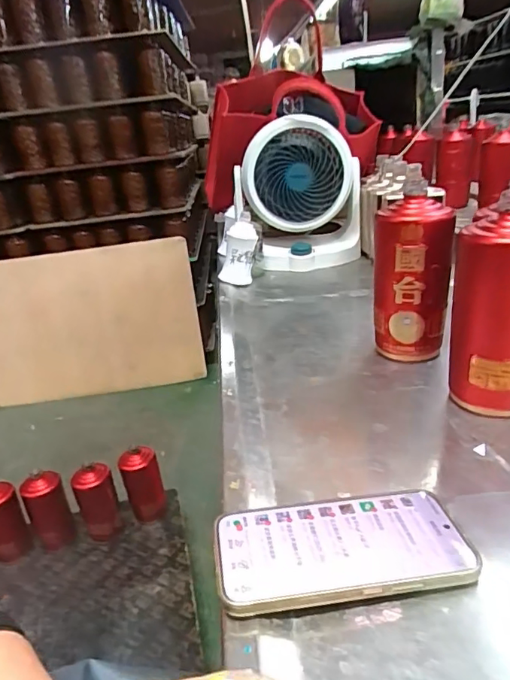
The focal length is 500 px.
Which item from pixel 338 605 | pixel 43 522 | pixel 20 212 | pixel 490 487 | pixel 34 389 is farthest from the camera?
pixel 34 389

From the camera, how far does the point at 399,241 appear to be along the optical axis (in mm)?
520

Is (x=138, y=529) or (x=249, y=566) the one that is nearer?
(x=249, y=566)

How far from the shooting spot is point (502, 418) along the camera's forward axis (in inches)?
18.11

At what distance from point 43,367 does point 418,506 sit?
6.149ft

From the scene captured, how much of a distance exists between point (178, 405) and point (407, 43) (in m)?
1.38

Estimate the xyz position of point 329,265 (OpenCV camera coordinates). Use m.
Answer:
(0.142, -0.142, 0.946)

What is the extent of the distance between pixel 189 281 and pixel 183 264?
0.212ft

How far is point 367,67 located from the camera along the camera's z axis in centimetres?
148.4

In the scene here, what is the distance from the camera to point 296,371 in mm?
575

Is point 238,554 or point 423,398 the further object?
point 423,398

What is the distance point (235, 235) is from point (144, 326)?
1.13 m

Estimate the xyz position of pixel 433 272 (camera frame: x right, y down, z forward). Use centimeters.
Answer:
(18.8, -7.1, 52.6)

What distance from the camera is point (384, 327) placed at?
1.882ft

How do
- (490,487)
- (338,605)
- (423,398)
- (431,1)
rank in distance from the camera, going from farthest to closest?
(431,1)
(423,398)
(490,487)
(338,605)

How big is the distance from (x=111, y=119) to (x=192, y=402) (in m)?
0.99

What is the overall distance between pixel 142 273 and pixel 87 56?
0.69 metres

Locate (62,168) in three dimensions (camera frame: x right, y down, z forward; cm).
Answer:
(-66.1, -59.1, 171.9)

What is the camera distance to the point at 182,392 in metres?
1.93

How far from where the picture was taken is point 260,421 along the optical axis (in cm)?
47.8

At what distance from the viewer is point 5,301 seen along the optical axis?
188.3 cm

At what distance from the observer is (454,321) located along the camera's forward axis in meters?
0.47

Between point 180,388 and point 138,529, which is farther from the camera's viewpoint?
point 180,388
